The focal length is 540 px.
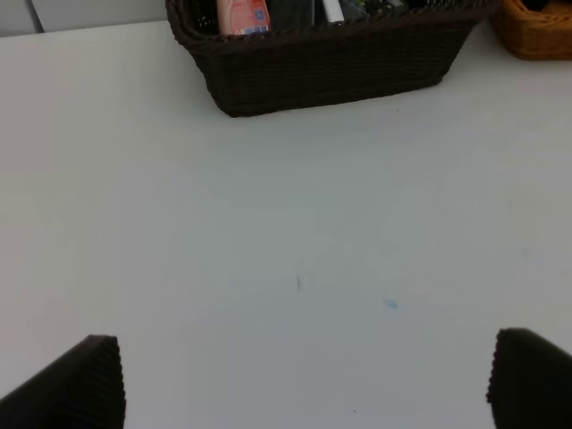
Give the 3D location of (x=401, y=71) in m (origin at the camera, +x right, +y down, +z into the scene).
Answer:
(0.104, -0.125, 0.490)

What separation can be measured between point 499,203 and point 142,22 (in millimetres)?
406

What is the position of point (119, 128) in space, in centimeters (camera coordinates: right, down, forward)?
(-14.9, -7.5, 49.2)

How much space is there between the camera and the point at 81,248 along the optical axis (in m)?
0.416

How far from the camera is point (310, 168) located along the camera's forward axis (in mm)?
463

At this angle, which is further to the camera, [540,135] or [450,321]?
[540,135]

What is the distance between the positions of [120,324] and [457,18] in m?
0.345

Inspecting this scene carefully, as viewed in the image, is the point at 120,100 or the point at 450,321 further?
the point at 120,100

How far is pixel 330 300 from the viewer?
1.273ft

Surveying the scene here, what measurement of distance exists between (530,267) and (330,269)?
0.482 feet

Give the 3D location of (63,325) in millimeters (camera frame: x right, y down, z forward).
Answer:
(-152, 78, 378)

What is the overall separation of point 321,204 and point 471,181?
0.417 ft

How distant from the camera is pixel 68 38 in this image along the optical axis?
567mm

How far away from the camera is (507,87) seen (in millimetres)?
520

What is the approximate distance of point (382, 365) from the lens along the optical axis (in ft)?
1.177

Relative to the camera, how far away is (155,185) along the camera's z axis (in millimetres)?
453

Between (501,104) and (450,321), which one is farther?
(501,104)

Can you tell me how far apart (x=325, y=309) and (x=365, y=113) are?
204mm

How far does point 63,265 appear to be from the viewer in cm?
40.7

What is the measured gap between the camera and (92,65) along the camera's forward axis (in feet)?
1.779

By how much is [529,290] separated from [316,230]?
0.522 feet
